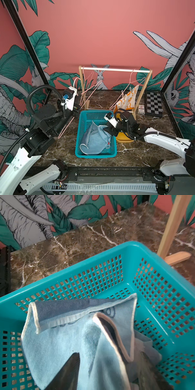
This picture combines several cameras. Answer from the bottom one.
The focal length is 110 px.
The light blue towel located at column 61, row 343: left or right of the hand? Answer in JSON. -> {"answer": "left"}
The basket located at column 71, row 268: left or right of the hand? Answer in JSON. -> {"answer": "left"}
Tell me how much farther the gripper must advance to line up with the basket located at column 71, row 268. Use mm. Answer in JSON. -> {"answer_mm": 169}
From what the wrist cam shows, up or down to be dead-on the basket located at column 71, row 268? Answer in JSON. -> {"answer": "up"}
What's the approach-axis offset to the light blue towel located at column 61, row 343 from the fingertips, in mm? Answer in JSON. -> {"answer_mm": 100}
